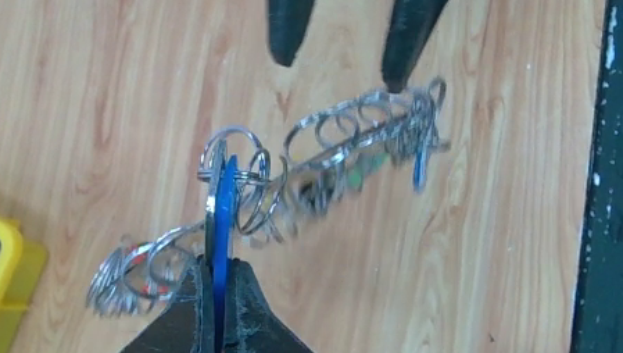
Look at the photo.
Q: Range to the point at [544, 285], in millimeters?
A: About 384 mm.
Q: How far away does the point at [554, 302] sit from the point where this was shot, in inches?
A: 15.0 in, roughly.
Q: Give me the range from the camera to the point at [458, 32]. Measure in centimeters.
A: I'd estimate 43.0 cm.
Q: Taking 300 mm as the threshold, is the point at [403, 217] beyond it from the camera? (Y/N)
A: Y
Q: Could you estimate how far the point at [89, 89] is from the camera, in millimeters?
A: The camera is 507 mm from the point at [89, 89].
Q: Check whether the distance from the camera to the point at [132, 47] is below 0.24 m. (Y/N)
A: N
